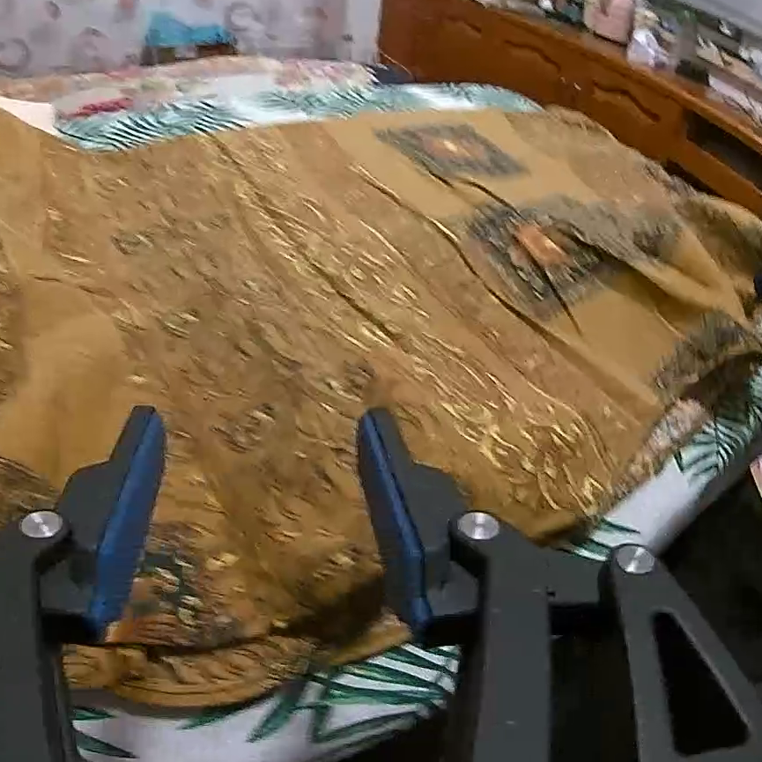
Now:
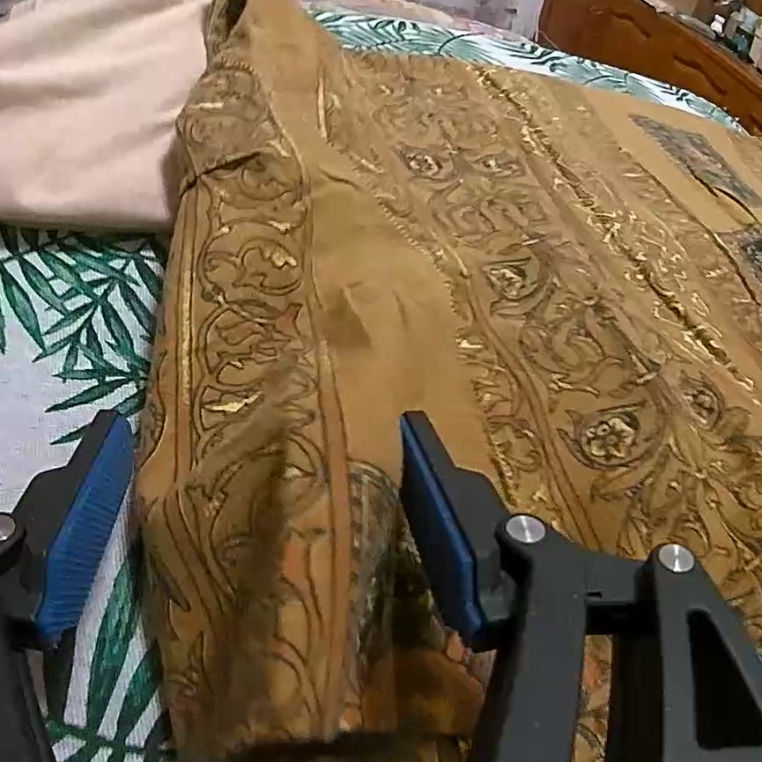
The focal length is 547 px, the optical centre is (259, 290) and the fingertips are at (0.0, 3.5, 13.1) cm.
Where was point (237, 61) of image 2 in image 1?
out of view
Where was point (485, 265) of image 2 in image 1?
[165, 315]
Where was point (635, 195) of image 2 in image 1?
[353, 211]
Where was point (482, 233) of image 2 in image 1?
[171, 289]
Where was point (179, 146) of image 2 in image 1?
out of view
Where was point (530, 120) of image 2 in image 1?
[248, 176]
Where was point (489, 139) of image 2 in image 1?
[204, 204]
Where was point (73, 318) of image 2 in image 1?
out of view
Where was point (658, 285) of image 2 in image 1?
[345, 290]
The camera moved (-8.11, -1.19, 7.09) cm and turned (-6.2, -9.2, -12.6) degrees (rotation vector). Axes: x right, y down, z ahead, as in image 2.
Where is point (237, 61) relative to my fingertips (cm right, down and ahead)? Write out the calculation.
Match in image 1: out of view, so can't triangulate
Depth ~ 19.4 cm
Right of the camera ~ -0.8 cm
Down from the camera ~ -8.7 cm
Offset = (right, down, depth) - fingertips = (-0.8, -8.7, 19.4) - (0.0, 3.5, 13.1) = (-0.8, -12.2, 6.3) cm
Would the fingertips close on that exact spot? no
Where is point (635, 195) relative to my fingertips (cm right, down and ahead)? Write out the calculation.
Match in image 1: (353, 211)
Lens distortion: too large to triangulate
Depth ~ 22.7 cm
Right of the camera ~ 19.2 cm
Down from the camera ~ -4.9 cm
Offset = (right, down, depth) - fingertips = (19.2, -4.9, 22.7) - (0.0, 3.5, 13.1) = (19.2, -8.4, 9.6) cm
Would the fingertips close on that exact spot? no
